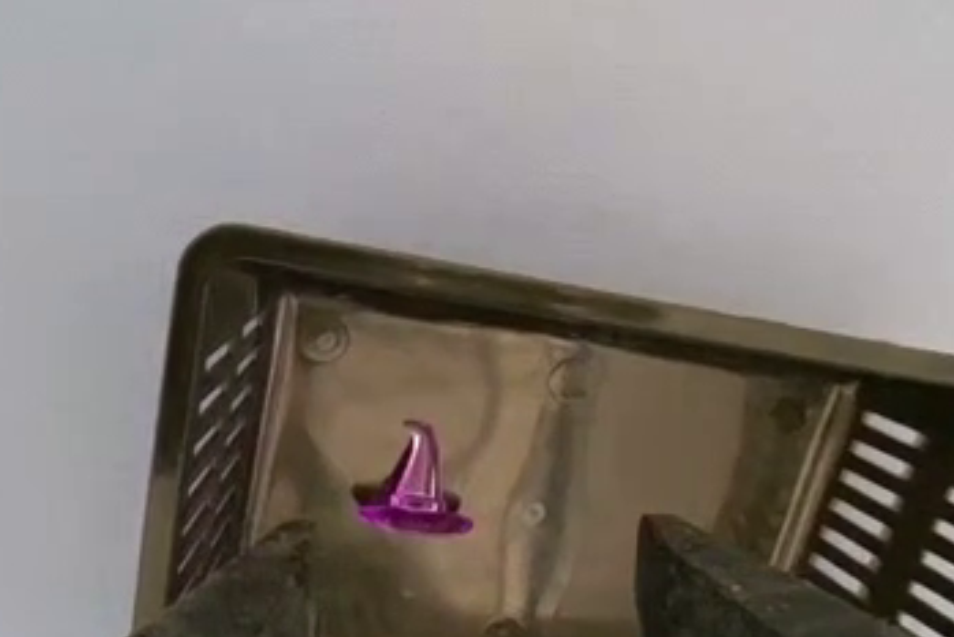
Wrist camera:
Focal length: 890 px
To reach the black bin at column 944, row 438, the hand has to go right.
